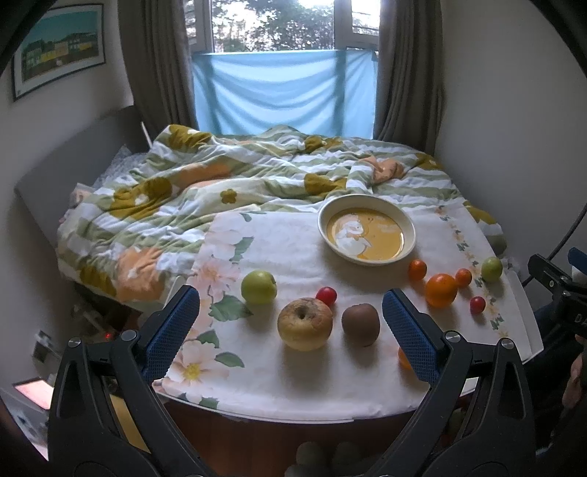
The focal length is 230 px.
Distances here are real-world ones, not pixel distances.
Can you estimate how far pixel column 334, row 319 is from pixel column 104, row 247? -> The distance is about 87.6 centimeters.
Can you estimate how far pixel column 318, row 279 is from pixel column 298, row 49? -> The distance is about 152.0 centimeters.
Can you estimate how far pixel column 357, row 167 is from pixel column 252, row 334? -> The distance is about 82.9 centimeters.
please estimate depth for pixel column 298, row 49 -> Roughly 119.4 centimeters.
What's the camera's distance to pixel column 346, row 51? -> The camera is 117.2 centimeters from pixel column 346, row 51.
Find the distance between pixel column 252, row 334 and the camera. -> Roughly 30.0 centimeters.
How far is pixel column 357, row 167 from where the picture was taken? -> Pixel column 357, row 167 sits about 93.5 centimeters away.
